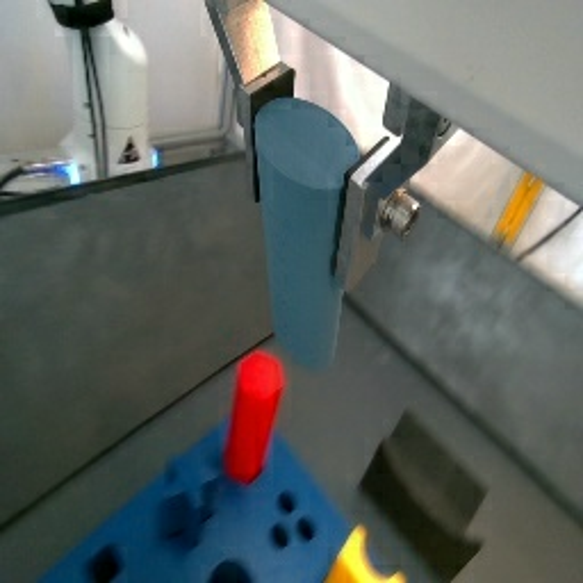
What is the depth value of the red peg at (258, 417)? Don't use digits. three hundred twelve millimetres
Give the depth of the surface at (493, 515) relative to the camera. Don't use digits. four hundred sixty-two millimetres
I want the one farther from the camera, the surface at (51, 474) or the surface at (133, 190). the surface at (133, 190)
